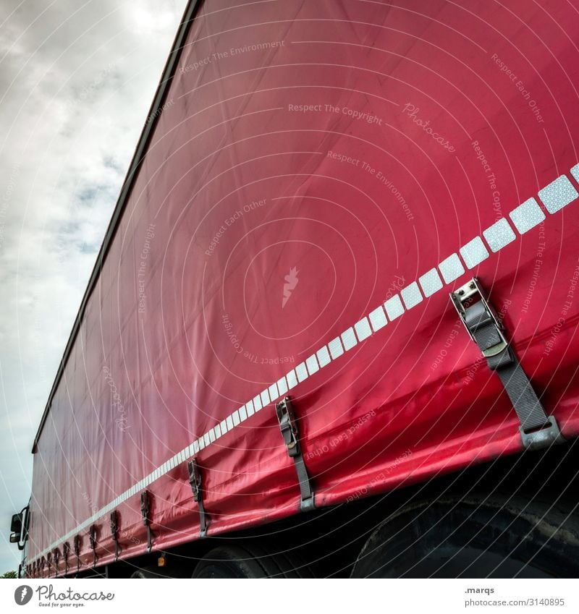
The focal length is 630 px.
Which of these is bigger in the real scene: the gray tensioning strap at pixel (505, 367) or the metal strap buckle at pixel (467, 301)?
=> The gray tensioning strap.
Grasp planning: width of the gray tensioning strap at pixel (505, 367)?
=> 0.05 m.
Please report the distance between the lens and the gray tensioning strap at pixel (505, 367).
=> 1.29 m.
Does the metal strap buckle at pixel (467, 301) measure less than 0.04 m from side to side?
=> No.
